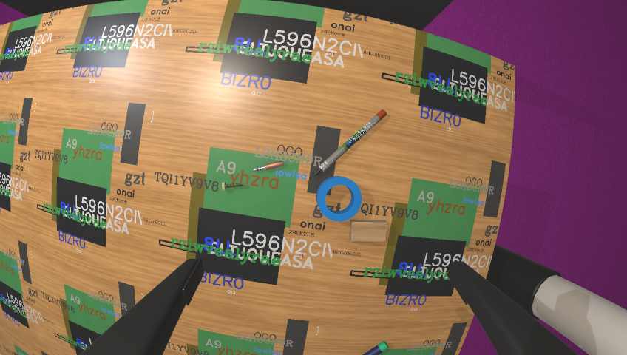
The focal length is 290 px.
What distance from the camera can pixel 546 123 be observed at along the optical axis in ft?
4.260

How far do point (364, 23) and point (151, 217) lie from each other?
35.8 centimetres

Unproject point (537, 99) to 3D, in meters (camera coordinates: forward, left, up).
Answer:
(1.284, -1.299, 0.453)

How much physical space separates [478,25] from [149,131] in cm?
162.3

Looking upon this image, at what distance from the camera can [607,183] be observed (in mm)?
1376

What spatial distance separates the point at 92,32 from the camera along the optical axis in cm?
29.4

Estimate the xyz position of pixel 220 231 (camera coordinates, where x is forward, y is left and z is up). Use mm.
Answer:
(325, 109, -63)

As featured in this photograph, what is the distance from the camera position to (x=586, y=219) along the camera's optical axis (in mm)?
1373

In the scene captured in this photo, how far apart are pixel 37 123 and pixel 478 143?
25.51 inches

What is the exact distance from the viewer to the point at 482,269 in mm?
351

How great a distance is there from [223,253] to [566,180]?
6.490 ft

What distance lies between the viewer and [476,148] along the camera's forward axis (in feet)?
1.111

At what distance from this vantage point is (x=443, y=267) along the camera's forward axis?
13.63 inches

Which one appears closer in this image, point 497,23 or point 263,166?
point 263,166

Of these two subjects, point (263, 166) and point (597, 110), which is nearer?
point (263, 166)

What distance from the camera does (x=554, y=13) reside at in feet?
4.144

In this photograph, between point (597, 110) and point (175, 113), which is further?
point (597, 110)
